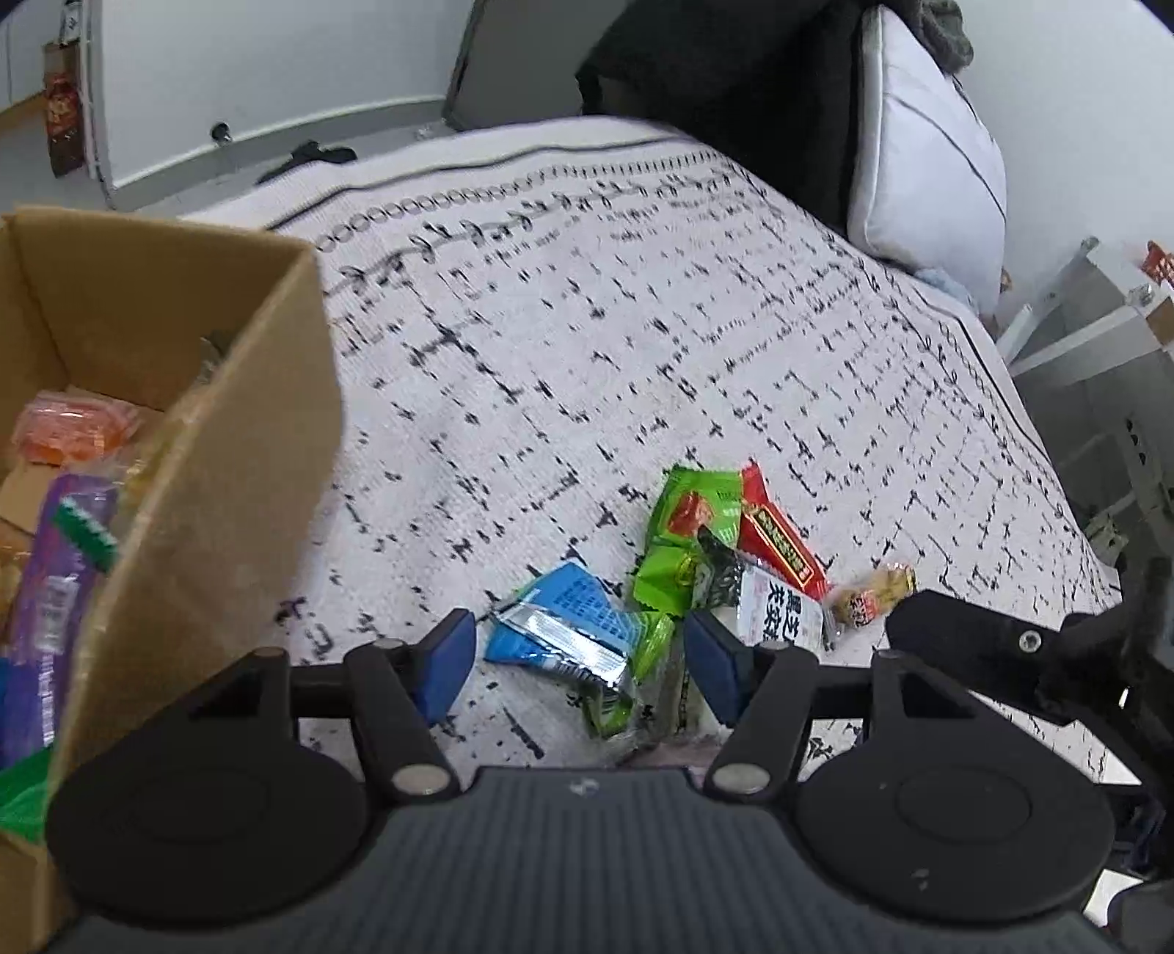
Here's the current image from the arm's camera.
Would swinging the camera left bring the pillow at (927, 203) closer to the middle of the image? Answer: no
If you guide a person facing the camera toward the orange-red snack packet at (768, 534) by clock directions, with 12 straight ahead, is it closer to 3 o'clock or 9 o'clock? Answer: 9 o'clock
If the cardboard box at (263, 461) gets towed away from the middle of the image, which side goes first, right or left? Answer: left
If you cut out the orange-red snack packet at (768, 534) and the blue packet at (560, 624) and pasted them in a row reversing their left-to-right order, which would be leftmost, the orange-red snack packet at (768, 534) or the blue packet at (560, 624)? Answer: the orange-red snack packet
